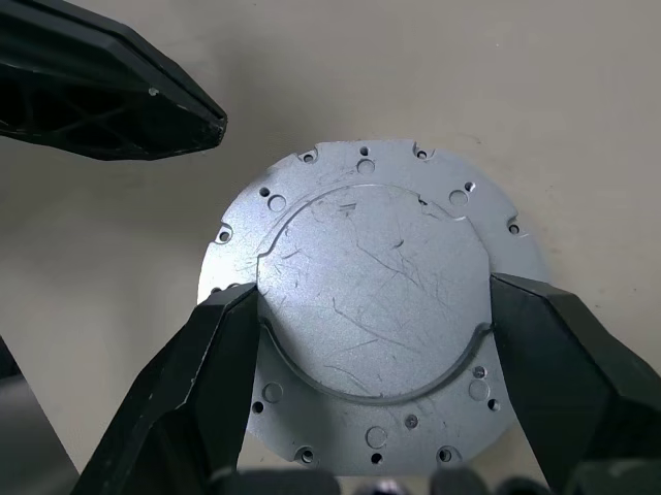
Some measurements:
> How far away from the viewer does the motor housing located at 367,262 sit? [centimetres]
~9.6 cm
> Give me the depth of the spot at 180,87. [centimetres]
~9.2 cm
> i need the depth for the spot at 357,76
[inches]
~5.8 in
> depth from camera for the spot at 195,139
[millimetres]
~95 mm
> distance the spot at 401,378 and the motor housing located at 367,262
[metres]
~0.027 m
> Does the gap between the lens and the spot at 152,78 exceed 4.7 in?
no
